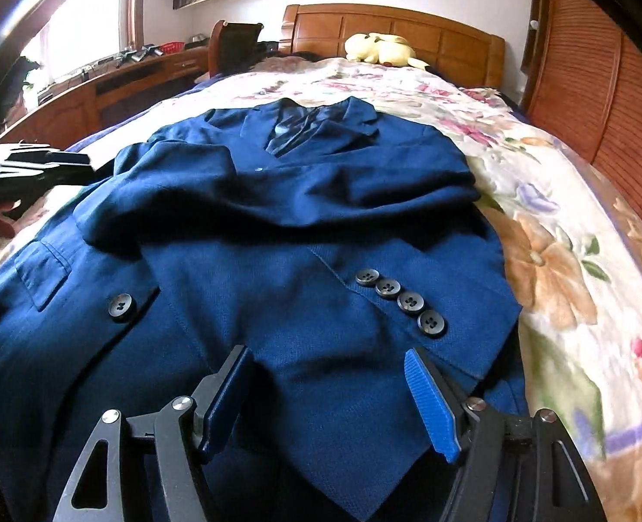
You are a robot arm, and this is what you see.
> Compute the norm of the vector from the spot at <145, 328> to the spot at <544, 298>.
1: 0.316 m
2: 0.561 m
1: 0.316 m
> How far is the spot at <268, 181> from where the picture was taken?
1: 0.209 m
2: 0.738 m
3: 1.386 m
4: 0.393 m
1: 0.209 m
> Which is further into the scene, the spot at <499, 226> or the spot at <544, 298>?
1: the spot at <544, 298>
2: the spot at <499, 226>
2: the spot at <499, 226>
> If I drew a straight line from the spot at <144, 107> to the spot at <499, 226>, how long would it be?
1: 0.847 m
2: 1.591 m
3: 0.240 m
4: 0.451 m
2: 1.591 m
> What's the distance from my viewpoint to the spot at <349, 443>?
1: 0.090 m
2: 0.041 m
1: 0.090 m
